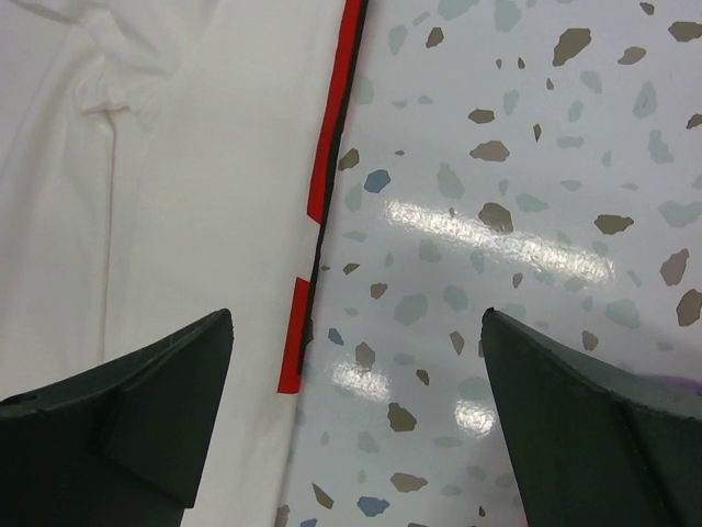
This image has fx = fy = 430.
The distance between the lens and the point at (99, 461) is 7 cm.
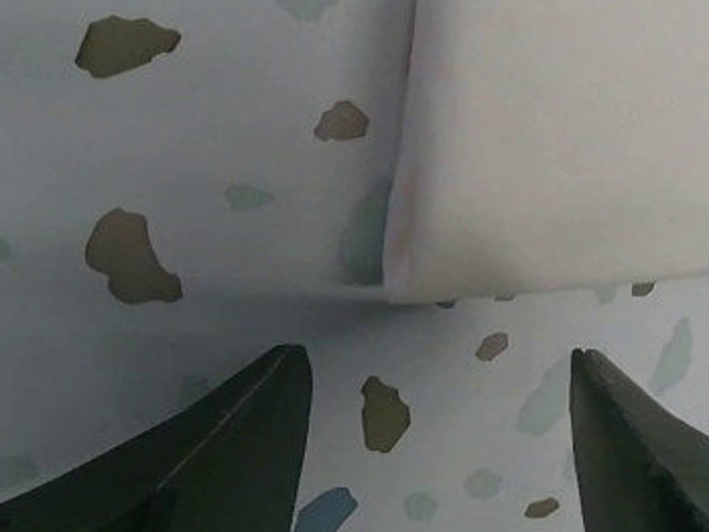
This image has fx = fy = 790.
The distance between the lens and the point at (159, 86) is 13 cm.
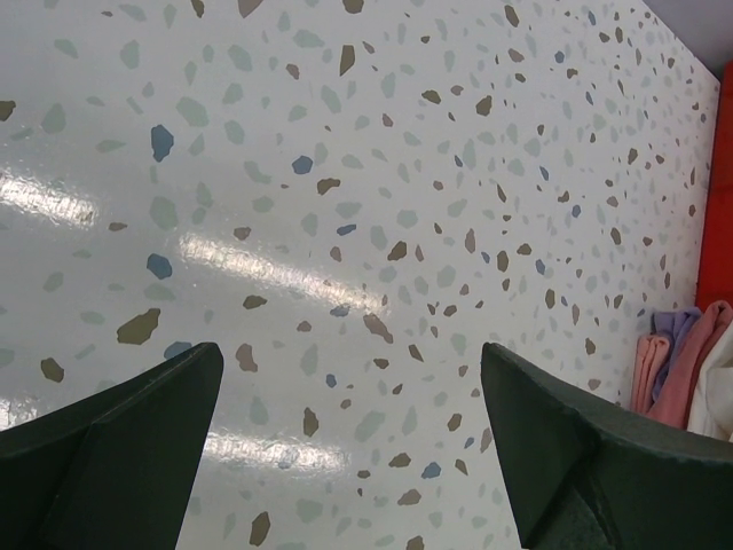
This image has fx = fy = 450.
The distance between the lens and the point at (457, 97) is 38 cm.
